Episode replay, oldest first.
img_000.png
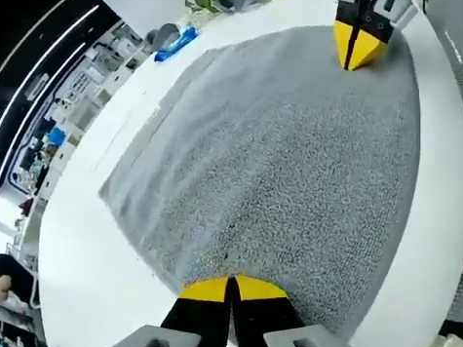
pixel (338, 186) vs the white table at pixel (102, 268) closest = Pixel (338, 186)
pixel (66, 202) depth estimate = 0.446m
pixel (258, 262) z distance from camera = 0.117m
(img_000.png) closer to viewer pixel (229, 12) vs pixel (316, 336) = Pixel (316, 336)
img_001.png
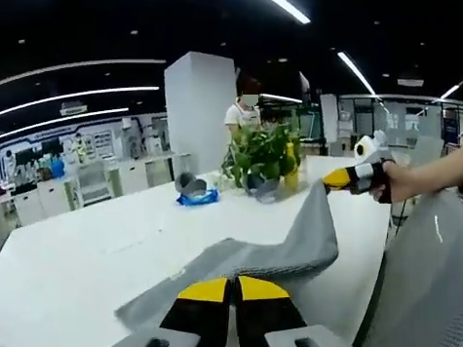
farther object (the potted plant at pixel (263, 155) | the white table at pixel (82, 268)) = The potted plant
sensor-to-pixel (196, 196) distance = 0.838m
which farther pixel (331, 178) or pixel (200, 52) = Pixel (200, 52)
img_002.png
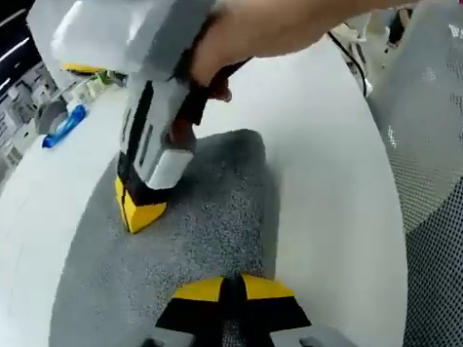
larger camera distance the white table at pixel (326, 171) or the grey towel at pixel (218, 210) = The white table
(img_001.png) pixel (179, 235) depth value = 0.574m
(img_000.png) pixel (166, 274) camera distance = 0.146m
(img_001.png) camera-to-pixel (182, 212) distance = 0.755m
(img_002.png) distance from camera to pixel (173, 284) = 0.117m
